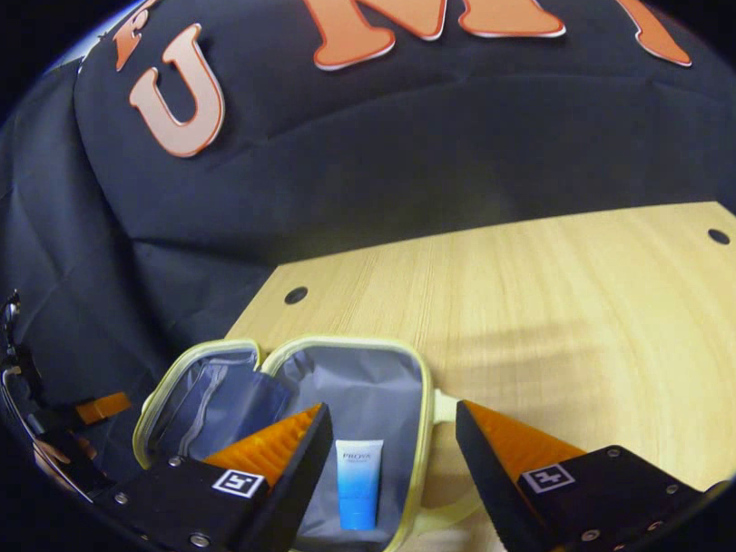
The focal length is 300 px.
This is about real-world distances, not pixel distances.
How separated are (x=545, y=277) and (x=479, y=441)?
350 millimetres

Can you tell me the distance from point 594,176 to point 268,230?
24.88 inches

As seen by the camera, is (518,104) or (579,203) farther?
(579,203)

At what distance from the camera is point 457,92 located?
1.010ft

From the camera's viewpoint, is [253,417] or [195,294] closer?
[253,417]

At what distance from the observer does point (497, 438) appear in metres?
0.096

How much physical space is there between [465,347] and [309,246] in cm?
40.3

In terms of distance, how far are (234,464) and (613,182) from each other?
0.597 m

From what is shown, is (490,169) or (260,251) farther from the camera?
(260,251)

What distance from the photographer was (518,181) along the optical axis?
0.401 metres

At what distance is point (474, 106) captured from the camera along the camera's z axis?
1.050 ft

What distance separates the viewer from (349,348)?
32.2cm

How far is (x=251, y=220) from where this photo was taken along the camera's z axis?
1.867 feet

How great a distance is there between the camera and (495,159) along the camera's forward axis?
0.380 m

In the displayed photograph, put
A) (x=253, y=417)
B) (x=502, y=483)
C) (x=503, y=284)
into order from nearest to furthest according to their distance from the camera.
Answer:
(x=502, y=483), (x=253, y=417), (x=503, y=284)

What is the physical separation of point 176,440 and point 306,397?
0.292 metres

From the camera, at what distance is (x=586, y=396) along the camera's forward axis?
21.4 centimetres

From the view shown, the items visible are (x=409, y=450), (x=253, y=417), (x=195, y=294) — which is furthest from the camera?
(x=195, y=294)

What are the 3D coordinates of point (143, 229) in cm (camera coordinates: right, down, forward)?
(-63.6, -15.2, 63.5)

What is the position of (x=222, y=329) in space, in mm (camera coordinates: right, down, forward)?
(-429, 173, 772)

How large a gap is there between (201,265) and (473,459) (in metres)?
0.793

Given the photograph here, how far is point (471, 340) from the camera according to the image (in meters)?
0.342

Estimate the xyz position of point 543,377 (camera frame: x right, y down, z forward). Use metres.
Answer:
(0.189, 0.125, 0.259)
